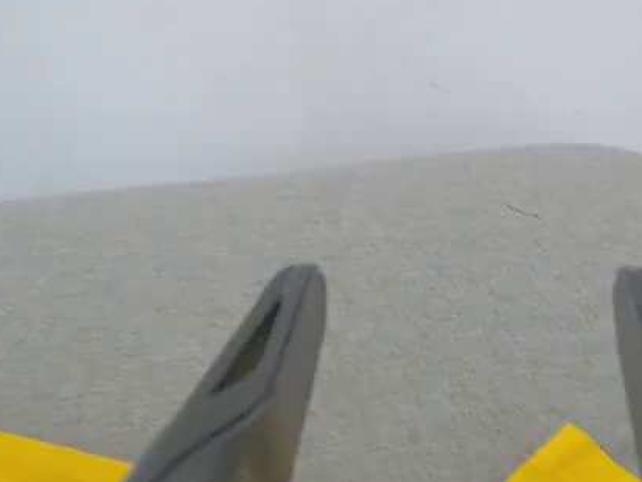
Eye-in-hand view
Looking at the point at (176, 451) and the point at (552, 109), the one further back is the point at (552, 109).
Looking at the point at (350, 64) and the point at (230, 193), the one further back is the point at (350, 64).
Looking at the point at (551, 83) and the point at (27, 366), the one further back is the point at (551, 83).
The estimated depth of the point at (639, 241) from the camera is 15.1 inches.
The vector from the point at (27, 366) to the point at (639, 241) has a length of 11.3 inches.
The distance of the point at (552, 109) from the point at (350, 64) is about 6.6 inches.
